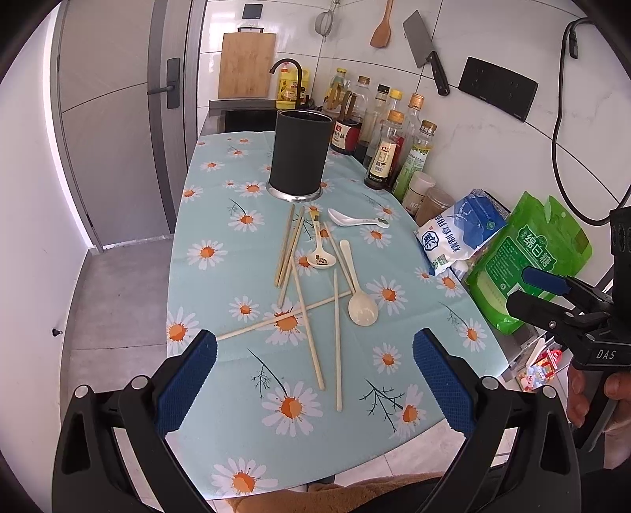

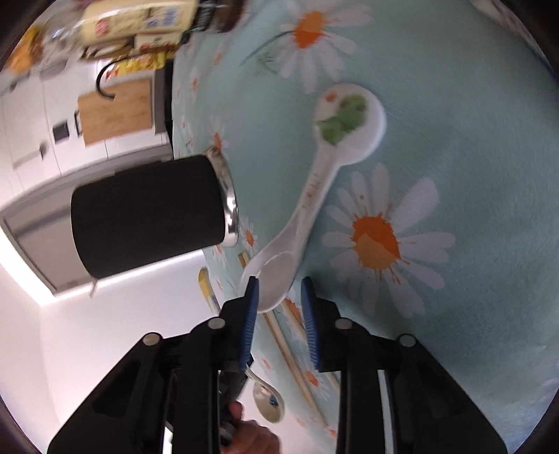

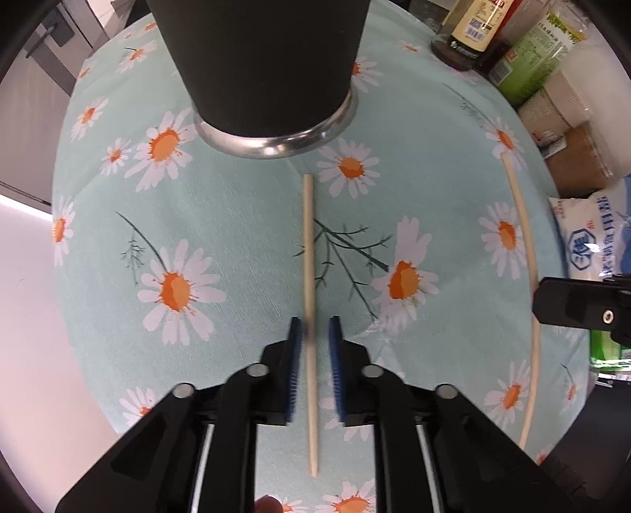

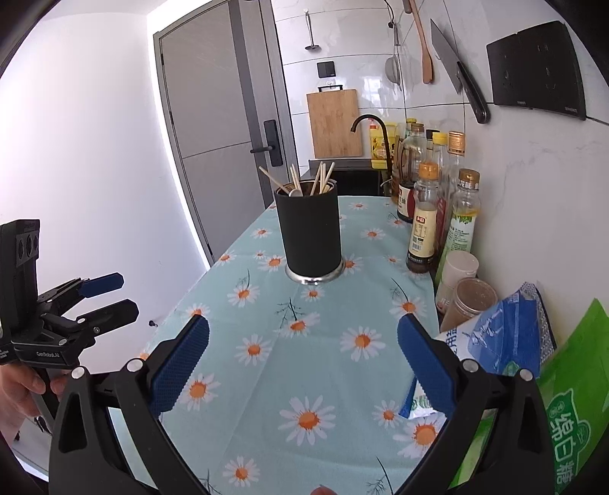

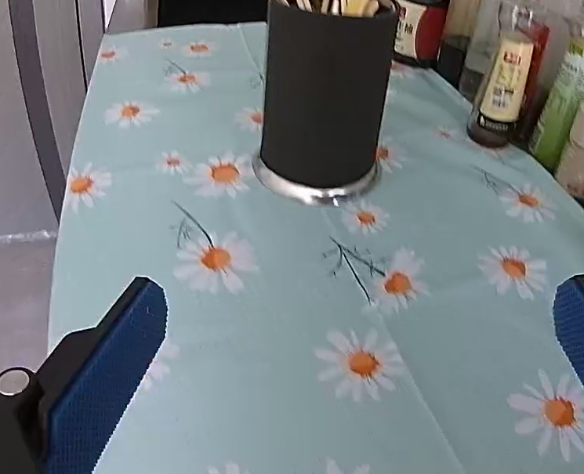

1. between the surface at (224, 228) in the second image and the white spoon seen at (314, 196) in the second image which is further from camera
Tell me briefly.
That's the surface at (224, 228) in the second image.
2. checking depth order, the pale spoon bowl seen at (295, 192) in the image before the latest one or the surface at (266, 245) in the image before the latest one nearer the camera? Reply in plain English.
Should be the pale spoon bowl seen at (295, 192) in the image before the latest one.
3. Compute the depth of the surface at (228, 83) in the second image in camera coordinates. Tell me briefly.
That's 14.5 cm.
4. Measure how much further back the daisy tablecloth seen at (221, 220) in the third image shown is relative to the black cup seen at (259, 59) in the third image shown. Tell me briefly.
About 6.2 cm further away.
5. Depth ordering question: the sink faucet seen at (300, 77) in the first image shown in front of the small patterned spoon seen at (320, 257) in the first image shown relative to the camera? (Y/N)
N.
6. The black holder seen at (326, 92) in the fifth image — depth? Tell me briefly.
Somewhere near 35.6 cm.
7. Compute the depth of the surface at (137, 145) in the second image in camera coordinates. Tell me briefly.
I'd estimate 84.6 cm.
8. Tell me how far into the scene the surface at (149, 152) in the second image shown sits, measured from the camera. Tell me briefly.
It's 91.7 cm away.
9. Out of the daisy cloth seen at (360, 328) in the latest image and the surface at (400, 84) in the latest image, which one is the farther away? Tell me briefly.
the surface at (400, 84) in the latest image
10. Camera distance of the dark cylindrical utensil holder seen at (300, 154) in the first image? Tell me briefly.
40.7 cm.
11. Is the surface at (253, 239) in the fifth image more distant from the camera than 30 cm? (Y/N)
Y.
